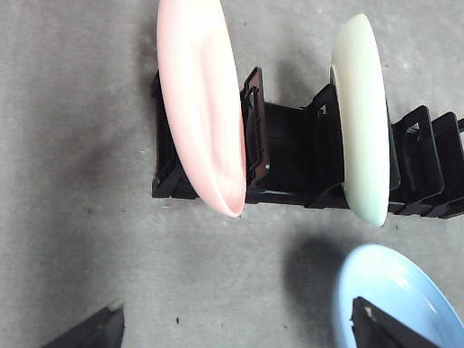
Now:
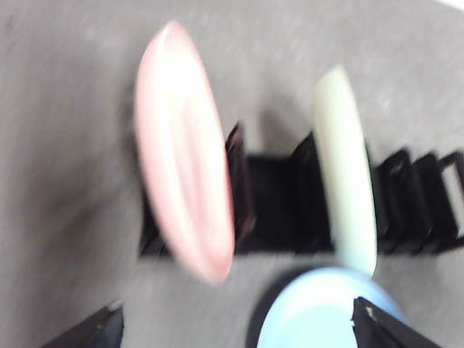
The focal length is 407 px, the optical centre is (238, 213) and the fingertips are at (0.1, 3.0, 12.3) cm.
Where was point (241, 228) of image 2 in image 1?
[255, 172]
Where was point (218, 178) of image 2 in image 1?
[234, 123]
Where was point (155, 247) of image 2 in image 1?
[169, 184]
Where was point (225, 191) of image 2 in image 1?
[239, 137]
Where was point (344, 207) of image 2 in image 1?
[360, 154]
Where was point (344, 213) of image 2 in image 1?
[360, 160]
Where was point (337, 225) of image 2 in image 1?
[352, 174]
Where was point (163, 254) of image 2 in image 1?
[176, 191]
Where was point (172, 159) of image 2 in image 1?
[192, 97]
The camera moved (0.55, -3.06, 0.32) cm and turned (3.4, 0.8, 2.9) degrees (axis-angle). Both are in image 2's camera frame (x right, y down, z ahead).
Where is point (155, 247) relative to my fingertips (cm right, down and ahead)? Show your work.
In image 1: (169, 184)
Lens distortion: small
Without the rotation = (169, 184) rotated by (-3.4, -0.8, -2.9) degrees = (163, 212)
Parallax in y = 212 - 247 = -35 px
Pixels from centre = 212 - 213 = -1 px
Depth = (focal length × move down - pixels from centre × move ahead) / parallax = (407 × (-3.06) - (-1) × 0.32) / (-35) = (-1245.42 - (-0.32)) / (-35) = -1245.1 / (-35) = 35.6 cm
Right of the camera = (x - centre x) × depth / focal length = (155 - 238) × 35.6 / 407 = -7.3 cm
Down from the camera = (y - centre y) × depth / focal length = (247 - 213) × 35.6 / 407 = 3.0 cm
From the fingertips = (right, down, depth) - fingertips = (-7.3, 3.0, 35.6) - (0.1, 3.0, 12.3) = (-7.4, 0.0, 23.3) cm
Between the fingers? no
